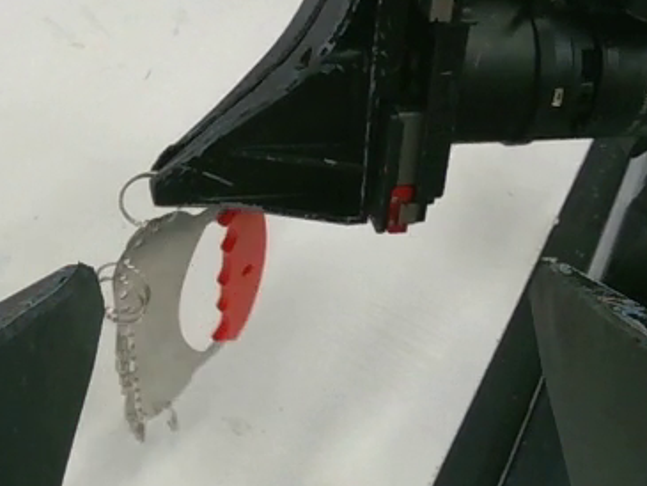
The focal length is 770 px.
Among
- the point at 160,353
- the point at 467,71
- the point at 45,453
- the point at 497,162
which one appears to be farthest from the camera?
the point at 497,162

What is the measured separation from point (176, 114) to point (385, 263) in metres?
0.205

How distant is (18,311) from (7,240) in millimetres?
424

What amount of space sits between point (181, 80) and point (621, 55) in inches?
17.29

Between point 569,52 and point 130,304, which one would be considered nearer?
point 569,52

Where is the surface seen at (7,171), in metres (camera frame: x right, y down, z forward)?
(-0.223, -0.051, 0.541)

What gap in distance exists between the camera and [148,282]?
30.0cm

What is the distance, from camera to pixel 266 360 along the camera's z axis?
0.487 metres

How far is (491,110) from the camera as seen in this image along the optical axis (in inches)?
10.25

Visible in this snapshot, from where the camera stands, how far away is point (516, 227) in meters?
0.598

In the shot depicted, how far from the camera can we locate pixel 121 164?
56.4 centimetres

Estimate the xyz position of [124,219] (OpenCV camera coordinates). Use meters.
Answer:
(-0.137, -0.017, 0.534)

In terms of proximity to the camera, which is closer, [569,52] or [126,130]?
[569,52]

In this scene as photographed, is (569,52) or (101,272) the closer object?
(569,52)

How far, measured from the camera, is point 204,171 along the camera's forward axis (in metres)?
0.277

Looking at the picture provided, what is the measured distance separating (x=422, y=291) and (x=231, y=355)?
14.4cm

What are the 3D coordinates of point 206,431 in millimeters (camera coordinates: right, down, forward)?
(-67, 108, 452)

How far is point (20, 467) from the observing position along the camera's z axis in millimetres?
112

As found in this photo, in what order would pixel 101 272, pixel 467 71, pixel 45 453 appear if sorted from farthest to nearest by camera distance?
pixel 101 272 → pixel 467 71 → pixel 45 453

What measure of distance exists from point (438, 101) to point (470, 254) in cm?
34.1

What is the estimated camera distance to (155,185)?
0.280 meters

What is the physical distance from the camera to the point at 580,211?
0.623m

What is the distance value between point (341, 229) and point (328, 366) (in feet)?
0.374
